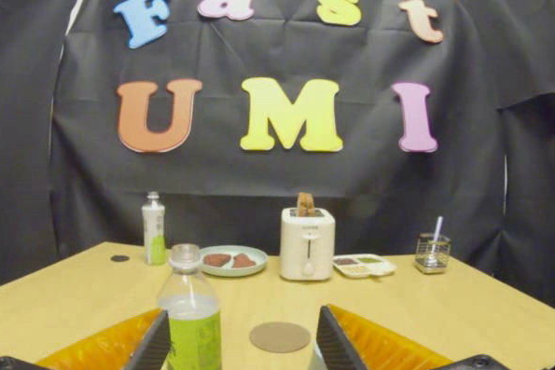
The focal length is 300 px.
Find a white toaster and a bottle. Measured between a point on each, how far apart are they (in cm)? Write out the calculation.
White toaster: pixel (309, 231), depth ≈ 68.5 cm
Bottle: pixel (188, 301), depth ≈ 25.1 cm
Difference in the image plane ≈ 19.4 cm
Depth difference = 68.5 - 25.1 = 43.4 cm
Total distance = √(difference in the image plane² + depth difference²) = √(19.4² + 43.4²) = 47.5 cm
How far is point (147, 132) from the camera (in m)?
1.03
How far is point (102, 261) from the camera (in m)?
0.78
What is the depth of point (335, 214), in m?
1.01
